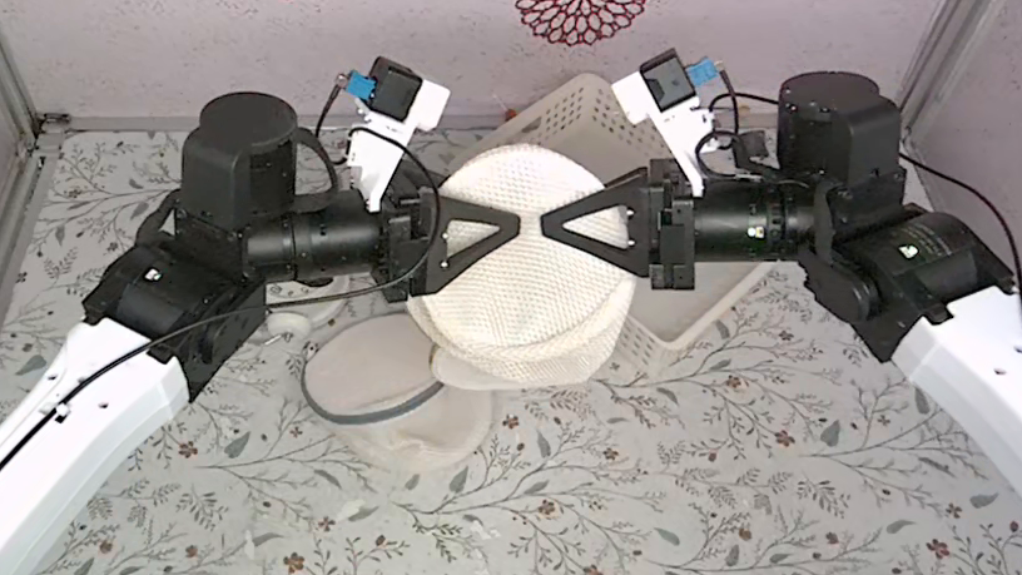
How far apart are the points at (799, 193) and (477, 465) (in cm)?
46.7
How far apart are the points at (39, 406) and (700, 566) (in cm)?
64.6
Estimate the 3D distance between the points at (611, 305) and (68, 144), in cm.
83.9
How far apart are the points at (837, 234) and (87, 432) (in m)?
0.438
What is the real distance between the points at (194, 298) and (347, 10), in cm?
70.0
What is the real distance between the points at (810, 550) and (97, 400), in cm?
70.3
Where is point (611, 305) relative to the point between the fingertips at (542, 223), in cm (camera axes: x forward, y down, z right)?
0.0, 5.7, 4.8
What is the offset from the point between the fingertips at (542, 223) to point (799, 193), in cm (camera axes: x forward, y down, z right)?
-6.1, -2.0, 15.6
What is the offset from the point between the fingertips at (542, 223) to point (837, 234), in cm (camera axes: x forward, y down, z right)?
-9.5, 0.5, 16.5
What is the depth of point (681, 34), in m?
1.201
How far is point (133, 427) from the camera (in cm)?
49.5
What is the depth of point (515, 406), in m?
0.975
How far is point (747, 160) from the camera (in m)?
0.599
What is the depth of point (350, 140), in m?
0.594
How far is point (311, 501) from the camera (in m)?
0.913
